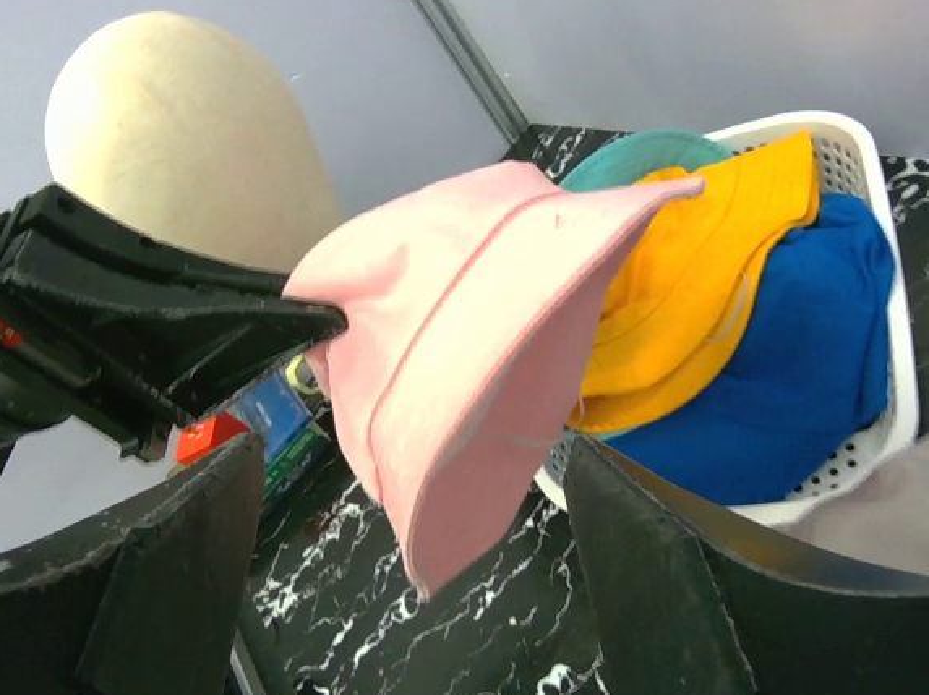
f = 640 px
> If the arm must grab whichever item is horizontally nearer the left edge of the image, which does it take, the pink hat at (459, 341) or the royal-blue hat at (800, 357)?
the pink hat
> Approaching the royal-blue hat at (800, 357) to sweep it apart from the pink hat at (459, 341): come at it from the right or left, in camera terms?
left
